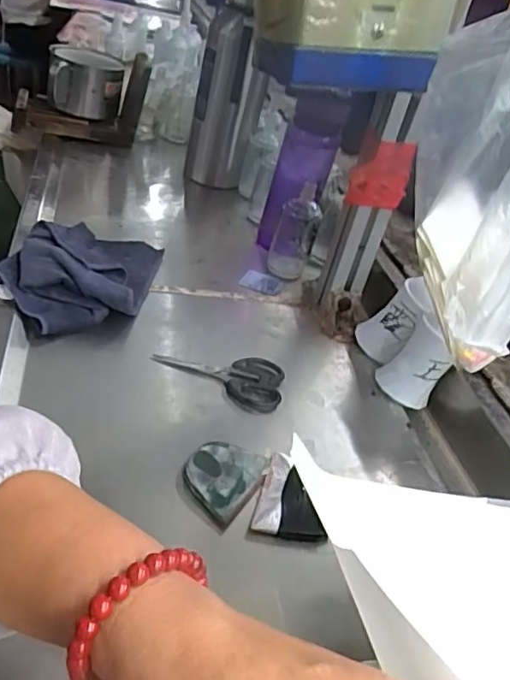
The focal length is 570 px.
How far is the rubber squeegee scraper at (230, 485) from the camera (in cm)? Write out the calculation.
Edge pixels: (266, 457), (214, 523)
Physical size ~ 6.9 cm
Size in pixels = sqrt((266 - 214)**2 + (523 - 457)**2) = 84 px
Distance = focal length * physical size / size in pixels = 570 * 6.9 / 84 = 46.8 cm
